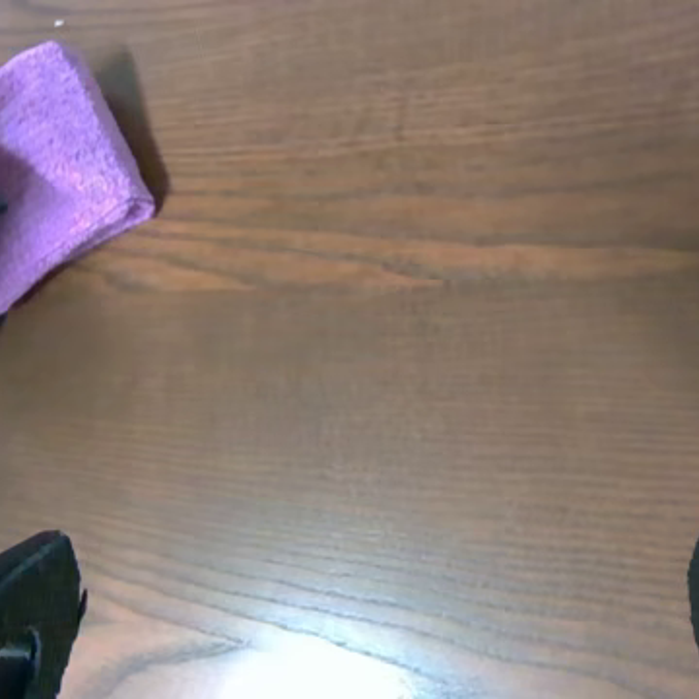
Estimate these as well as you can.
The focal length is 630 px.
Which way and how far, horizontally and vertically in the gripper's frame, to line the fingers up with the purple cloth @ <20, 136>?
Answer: 21.3cm left, 3.0cm up
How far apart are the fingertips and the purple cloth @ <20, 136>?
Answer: approximately 38.3cm
